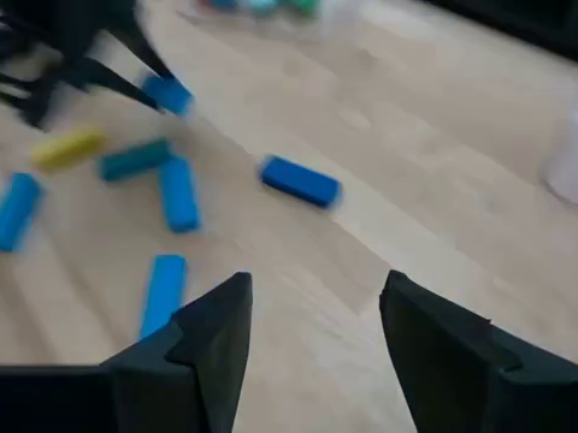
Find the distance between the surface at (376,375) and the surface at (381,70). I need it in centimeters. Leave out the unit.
31.8

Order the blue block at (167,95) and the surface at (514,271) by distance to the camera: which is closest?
surface at (514,271)

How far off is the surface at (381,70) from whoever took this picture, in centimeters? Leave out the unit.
42.9

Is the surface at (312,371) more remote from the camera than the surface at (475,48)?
no

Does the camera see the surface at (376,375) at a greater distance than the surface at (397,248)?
no

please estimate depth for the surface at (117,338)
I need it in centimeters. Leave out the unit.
30.2

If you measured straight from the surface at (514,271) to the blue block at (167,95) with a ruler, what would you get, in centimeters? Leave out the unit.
33.3

